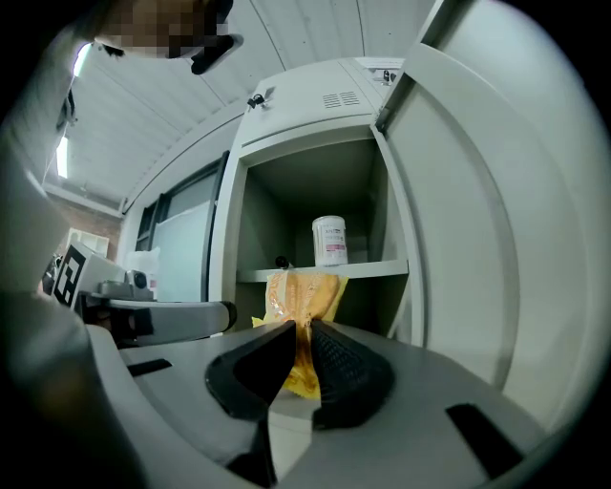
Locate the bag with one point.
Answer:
[303, 298]

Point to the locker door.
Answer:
(496, 220)

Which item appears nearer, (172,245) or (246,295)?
(246,295)

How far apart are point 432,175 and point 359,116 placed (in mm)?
164

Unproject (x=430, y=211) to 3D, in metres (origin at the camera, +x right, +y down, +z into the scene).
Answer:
(0.133, -0.037, 0.124)

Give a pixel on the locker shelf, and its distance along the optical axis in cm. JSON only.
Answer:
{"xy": [368, 270], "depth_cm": 19.2}

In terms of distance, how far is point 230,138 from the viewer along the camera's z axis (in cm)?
125.1

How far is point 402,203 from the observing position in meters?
0.143

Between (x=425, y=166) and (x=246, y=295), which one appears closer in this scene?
(x=425, y=166)

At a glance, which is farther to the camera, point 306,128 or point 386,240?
point 386,240

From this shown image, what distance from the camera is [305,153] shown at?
265 mm

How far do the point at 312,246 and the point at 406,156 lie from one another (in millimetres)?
457

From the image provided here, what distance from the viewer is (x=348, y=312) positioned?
493mm

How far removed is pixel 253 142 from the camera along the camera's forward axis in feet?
0.775

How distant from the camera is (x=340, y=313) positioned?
0.500 metres

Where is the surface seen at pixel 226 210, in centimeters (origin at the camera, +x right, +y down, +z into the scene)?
(-12.7, -5.8, 21.3)

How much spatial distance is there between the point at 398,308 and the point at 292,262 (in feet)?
1.290

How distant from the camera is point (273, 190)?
15.50 inches

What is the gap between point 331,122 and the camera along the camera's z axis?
0.195 metres

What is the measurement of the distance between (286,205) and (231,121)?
1450 millimetres
